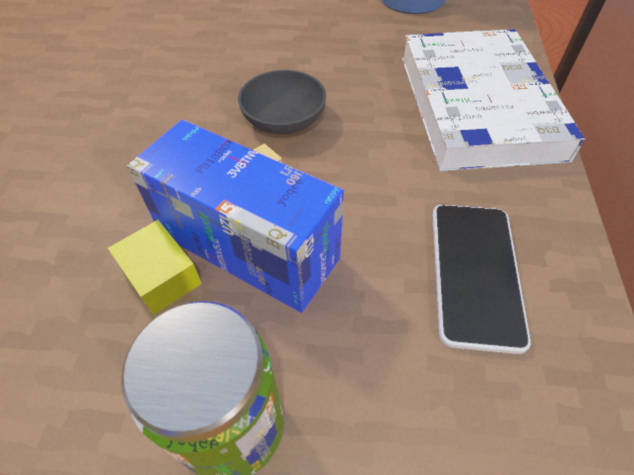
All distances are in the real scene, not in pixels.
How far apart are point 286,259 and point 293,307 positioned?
0.227 feet

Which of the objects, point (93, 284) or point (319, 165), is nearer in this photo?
point (93, 284)

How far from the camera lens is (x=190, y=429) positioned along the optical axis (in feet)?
0.665

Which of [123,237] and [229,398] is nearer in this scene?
[229,398]

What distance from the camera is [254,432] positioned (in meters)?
0.237

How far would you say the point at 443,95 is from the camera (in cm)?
48.6

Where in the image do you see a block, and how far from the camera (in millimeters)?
(156, 266), 361 millimeters

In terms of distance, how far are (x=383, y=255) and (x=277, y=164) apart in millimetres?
129

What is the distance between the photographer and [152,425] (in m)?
0.204

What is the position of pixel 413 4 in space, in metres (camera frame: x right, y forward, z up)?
(0.135, 0.634, 0.327)

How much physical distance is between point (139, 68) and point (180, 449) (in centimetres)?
50.6

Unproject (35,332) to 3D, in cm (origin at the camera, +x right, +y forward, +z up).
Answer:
(-22.6, 36.3, -7.7)

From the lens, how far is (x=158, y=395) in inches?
8.34

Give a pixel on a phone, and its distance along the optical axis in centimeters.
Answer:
(477, 281), 37.7 centimeters

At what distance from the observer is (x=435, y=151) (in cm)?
47.9

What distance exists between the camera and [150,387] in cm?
21.4

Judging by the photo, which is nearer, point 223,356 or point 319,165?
point 223,356

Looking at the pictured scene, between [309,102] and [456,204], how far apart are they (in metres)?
0.205

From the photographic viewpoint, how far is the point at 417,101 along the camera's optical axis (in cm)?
53.0
